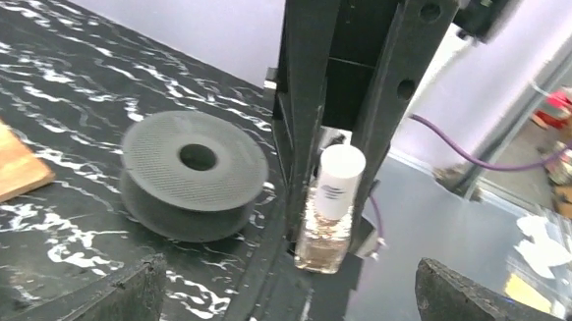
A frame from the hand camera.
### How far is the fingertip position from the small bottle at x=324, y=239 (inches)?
1.5 inches

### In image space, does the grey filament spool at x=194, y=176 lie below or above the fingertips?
above

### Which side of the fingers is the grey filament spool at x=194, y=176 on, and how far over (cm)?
left 13.1 centimetres

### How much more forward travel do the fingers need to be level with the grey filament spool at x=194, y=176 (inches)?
12.4 inches

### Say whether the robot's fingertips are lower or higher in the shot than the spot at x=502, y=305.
higher

